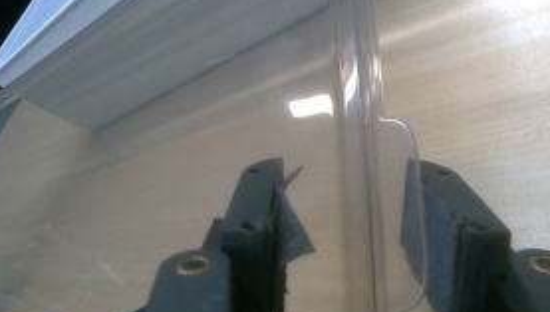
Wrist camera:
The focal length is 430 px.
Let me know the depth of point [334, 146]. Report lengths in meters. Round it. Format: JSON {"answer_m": 0.17}
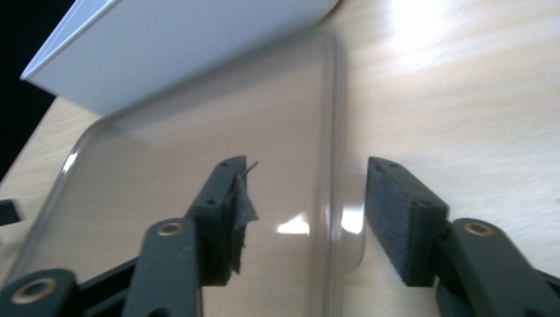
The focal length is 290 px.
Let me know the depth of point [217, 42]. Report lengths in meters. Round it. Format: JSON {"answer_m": 0.20}
